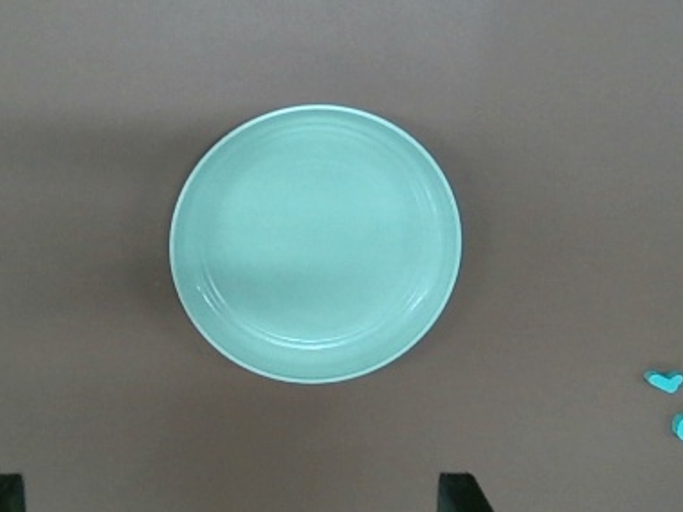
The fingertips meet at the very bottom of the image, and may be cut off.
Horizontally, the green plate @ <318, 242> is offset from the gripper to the right.
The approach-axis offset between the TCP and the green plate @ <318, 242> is 13 in.
